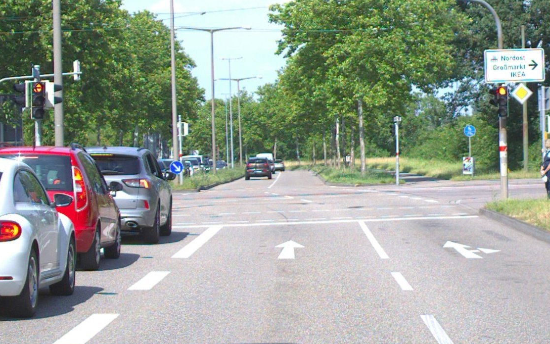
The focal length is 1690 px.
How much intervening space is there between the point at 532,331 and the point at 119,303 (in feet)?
14.9

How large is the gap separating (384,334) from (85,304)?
3924 mm

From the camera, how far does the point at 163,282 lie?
19868mm

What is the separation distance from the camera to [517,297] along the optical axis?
18118mm

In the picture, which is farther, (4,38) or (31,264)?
(4,38)

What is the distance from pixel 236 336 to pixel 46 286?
2.46 meters

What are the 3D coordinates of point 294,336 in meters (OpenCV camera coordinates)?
(0.16, 1.37, 14.20)

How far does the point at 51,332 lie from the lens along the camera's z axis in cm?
1448

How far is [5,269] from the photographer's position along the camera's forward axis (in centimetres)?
1503

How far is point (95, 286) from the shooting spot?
1906 cm

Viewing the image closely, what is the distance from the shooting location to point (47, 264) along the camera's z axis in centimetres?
1598

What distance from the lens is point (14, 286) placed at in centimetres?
1513

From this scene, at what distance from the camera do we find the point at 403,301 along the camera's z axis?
57.6ft

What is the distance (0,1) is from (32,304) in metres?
62.5

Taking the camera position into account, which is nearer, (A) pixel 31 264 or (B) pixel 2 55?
(A) pixel 31 264

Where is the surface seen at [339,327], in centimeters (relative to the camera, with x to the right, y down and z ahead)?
(57, 136, 1487)

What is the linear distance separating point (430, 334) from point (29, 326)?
3.53m

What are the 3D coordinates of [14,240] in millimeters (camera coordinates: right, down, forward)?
(-2342, 614, 15294)

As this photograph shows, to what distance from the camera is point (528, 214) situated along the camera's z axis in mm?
36020

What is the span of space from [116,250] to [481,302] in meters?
9.96
